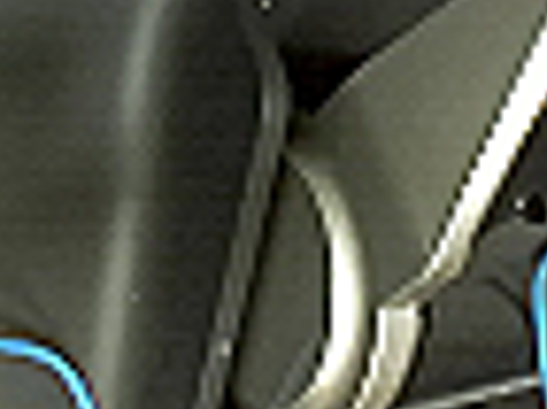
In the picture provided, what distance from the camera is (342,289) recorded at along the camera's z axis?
225 mm

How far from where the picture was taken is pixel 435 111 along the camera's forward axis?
8.18 inches

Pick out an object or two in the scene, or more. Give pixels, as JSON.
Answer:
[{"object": "blue cable", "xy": [543, 304]}]

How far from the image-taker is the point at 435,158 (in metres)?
0.21

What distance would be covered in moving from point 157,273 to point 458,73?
13.6 cm

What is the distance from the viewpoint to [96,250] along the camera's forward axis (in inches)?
10.41

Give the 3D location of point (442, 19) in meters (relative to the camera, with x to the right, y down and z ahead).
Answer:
(0.053, -0.057, 0.210)

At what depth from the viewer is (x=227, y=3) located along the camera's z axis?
246mm

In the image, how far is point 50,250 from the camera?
25.5cm

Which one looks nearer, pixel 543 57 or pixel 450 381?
pixel 543 57

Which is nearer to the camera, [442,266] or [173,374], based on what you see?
[442,266]

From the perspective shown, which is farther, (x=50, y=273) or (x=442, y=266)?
(x=50, y=273)

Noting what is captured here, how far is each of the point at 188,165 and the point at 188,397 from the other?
9.1 centimetres

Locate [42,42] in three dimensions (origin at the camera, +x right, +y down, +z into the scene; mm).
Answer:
(-77, -54, 235)

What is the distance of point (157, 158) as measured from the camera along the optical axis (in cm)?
25.9

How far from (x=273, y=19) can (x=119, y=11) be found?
0.08 meters

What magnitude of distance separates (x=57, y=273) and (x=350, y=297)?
0.11 m

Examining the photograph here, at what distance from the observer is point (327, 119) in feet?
0.78
